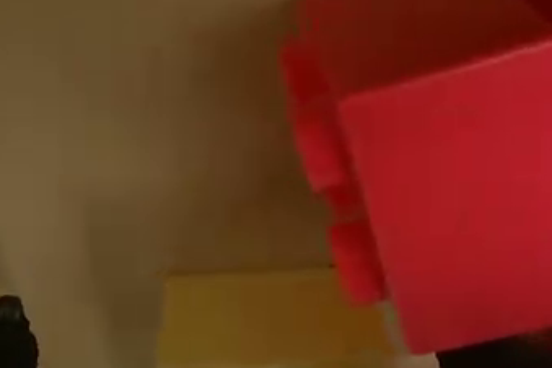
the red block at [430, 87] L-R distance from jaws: Right by 0.6 inches
